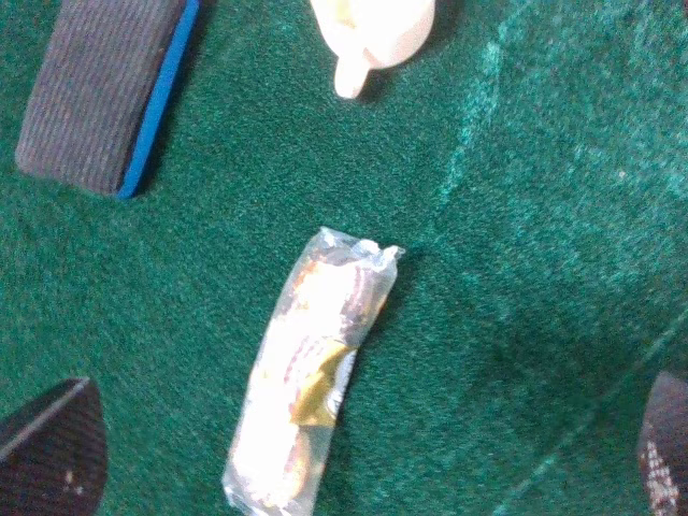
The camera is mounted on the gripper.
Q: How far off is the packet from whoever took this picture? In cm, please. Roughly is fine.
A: The packet sits 27 centimeters from the camera.
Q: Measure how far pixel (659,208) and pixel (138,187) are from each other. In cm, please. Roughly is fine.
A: The estimated distance from pixel (138,187) to pixel (659,208) is 24 centimeters.
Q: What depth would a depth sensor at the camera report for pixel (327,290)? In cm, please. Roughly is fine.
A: By my estimate, pixel (327,290) is 27 centimeters from the camera.
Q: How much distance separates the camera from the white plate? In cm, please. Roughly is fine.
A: I can't see the white plate here.
